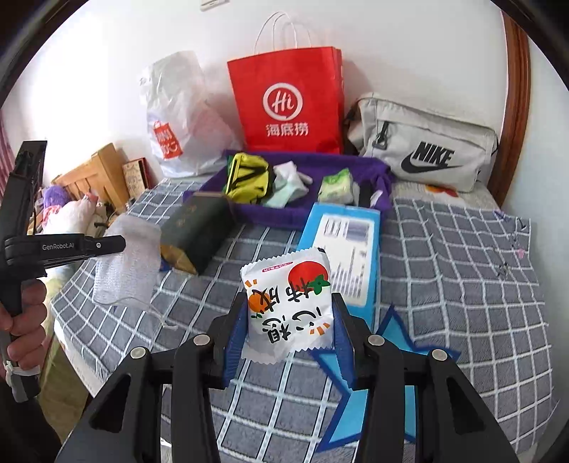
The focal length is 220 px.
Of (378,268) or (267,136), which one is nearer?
(378,268)

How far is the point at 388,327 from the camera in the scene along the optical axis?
212 millimetres

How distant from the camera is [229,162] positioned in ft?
1.391

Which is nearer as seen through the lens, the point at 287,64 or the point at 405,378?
the point at 405,378

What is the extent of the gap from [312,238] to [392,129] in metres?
0.312

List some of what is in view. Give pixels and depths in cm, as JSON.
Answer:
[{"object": "sleeve", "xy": [124, 263], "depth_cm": 18.7}, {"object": "yellow pouch", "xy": [246, 176], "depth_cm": 37.7}, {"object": "grey Nike bag", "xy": [426, 150], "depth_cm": 34.7}, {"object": "red paper bag", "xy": [288, 103], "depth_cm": 39.0}, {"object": "green tissue pack", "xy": [336, 185], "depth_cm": 34.2}, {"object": "white snack packet", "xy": [288, 303], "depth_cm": 11.3}]

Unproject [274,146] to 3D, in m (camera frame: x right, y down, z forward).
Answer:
(-0.035, -0.223, 0.477)

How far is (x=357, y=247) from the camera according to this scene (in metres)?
0.224

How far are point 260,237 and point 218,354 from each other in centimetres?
26.7

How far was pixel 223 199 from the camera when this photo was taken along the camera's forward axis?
32.0 centimetres

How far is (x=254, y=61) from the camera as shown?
0.334 m

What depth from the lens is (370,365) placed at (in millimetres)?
66

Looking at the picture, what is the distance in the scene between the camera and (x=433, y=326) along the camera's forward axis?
0.632 feet

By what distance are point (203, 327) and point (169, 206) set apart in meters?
0.328

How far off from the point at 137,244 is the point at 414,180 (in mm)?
498

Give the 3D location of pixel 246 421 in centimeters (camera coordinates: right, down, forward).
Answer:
(-4.1, 17.5, 15.8)

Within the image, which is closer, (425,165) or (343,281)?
(343,281)

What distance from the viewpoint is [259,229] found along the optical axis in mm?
347
